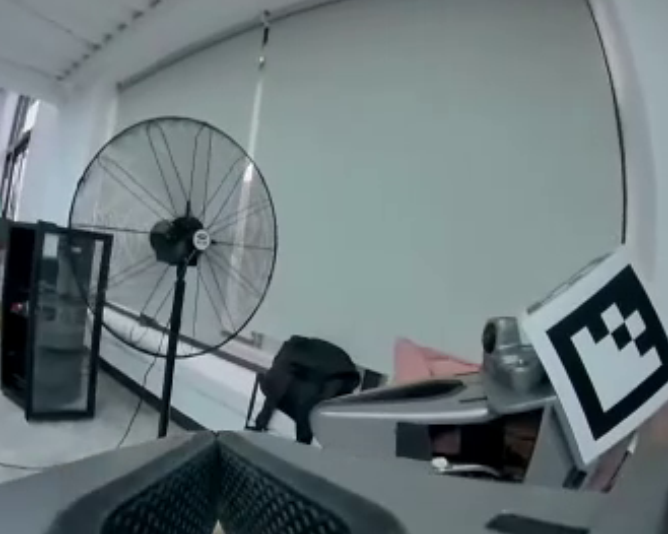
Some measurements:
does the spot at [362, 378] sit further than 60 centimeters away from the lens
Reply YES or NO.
YES.
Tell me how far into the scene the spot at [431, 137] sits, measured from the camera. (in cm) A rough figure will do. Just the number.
140
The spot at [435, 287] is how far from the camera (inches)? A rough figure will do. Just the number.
54
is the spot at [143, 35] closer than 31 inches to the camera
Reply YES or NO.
NO.
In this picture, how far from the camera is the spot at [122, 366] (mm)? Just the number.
1775
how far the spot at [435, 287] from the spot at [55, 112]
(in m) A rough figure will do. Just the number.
4.42
